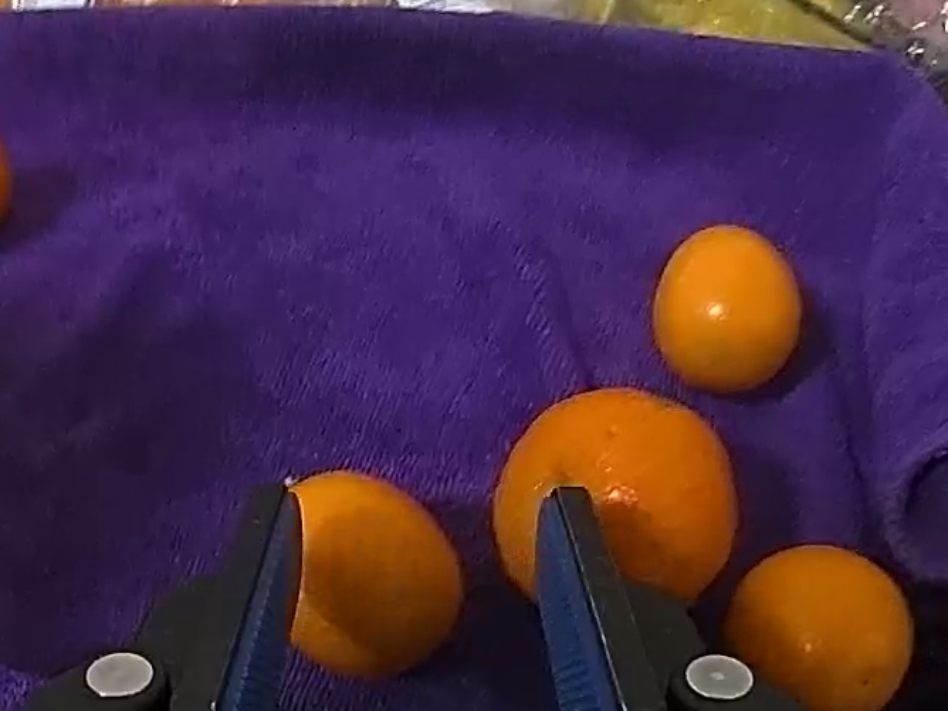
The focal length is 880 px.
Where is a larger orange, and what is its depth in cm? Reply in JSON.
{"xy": [623, 488], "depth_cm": 13.2}
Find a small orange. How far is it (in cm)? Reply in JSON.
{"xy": [375, 574], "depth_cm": 13.2}
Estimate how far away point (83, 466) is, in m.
0.178
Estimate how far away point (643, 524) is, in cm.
13.0
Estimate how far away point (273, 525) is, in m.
0.104
